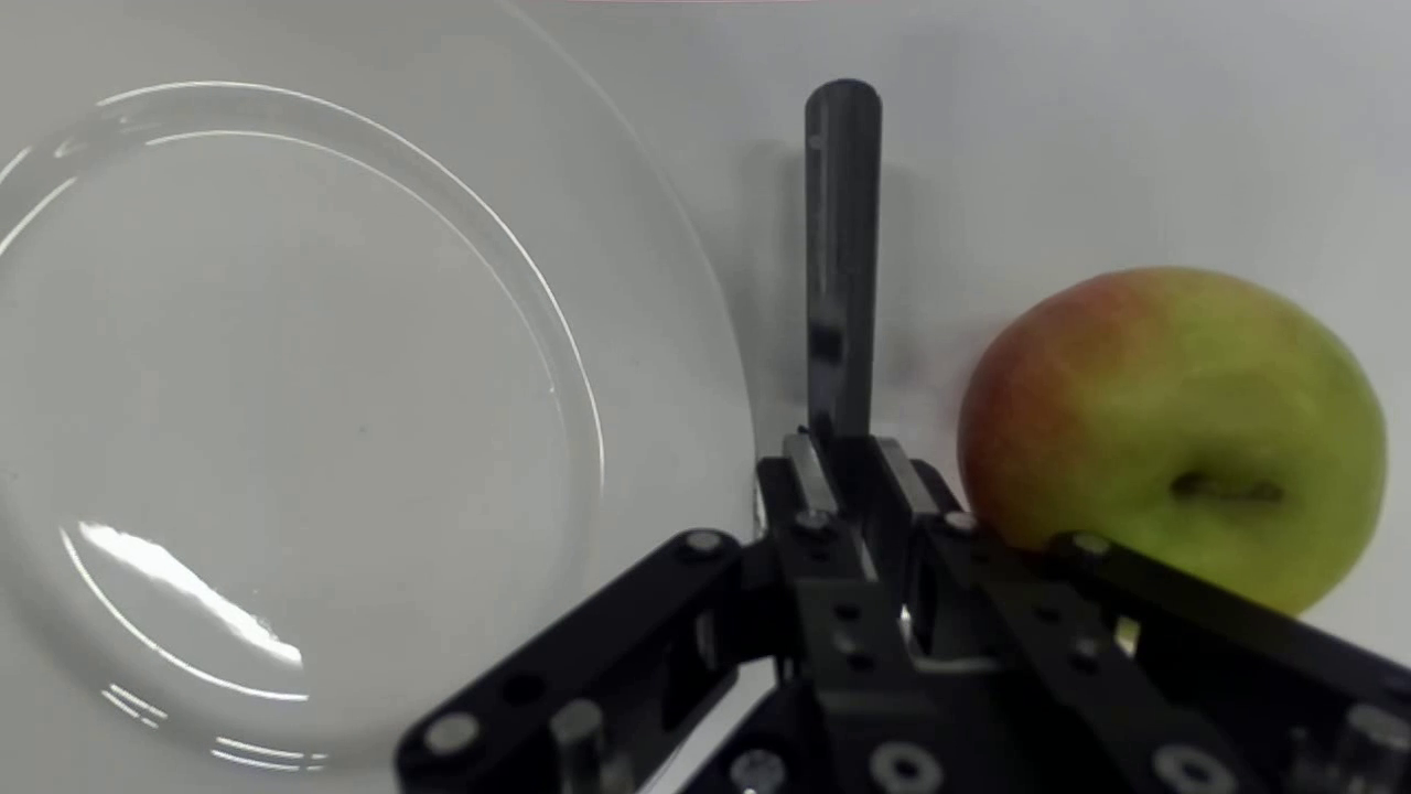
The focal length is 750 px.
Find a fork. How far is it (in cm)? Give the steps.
Position in the image: (843, 233)
Endpoints: (842, 78), (842, 437)
Span in the image = 437 - 78 = 359 px
Physical span ≈ 7.7 cm
Depth = focal length × physical span / span in the image = 750 × 7.7 / 359 = 16.1 cm
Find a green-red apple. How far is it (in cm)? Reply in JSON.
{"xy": [1158, 408], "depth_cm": 12.3}
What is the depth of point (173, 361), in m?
0.198
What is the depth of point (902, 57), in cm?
17.3
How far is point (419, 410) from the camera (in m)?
0.193
